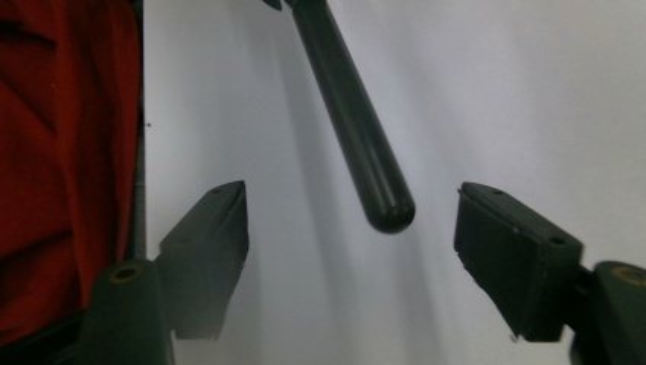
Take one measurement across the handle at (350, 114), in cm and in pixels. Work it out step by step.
True size ≈ 1.0 cm
Edges: (332, 122), (370, 106)
Apparent size = √((370 - 332)² + (122 - 106)²) = 41 px
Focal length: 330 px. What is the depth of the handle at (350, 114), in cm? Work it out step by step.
Depth = focal length · true size / apparent size = 330 · 1.0 / 41 = 8.0 cm
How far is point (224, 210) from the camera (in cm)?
8.3
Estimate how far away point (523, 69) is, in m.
0.15
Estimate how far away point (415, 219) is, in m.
0.15
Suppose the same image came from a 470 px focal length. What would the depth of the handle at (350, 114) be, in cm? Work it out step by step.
Depth = focal length · true size / apparent size = 470 · 1.0 / 41 = 11.5 cm
